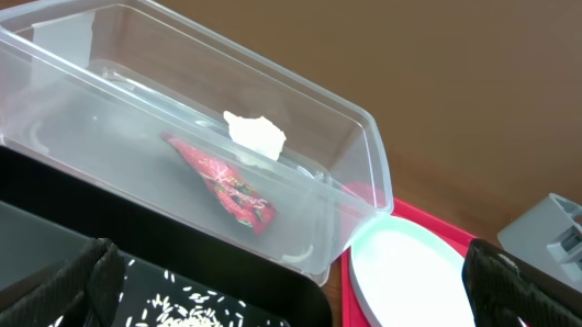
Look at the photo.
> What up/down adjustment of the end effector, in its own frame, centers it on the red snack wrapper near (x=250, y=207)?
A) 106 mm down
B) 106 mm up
A) 106 mm down
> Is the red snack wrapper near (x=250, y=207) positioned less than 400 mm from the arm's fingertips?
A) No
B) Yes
B) Yes
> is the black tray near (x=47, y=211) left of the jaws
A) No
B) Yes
B) Yes
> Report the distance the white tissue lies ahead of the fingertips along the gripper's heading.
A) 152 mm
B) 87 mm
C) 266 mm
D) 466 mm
C) 266 mm
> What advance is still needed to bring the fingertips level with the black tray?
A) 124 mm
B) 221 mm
A) 124 mm
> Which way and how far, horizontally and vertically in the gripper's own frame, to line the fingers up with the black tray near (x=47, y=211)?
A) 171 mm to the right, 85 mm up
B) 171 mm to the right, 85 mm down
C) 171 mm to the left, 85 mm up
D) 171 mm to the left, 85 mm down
D) 171 mm to the left, 85 mm down
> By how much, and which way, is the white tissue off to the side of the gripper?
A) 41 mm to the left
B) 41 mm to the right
A) 41 mm to the left
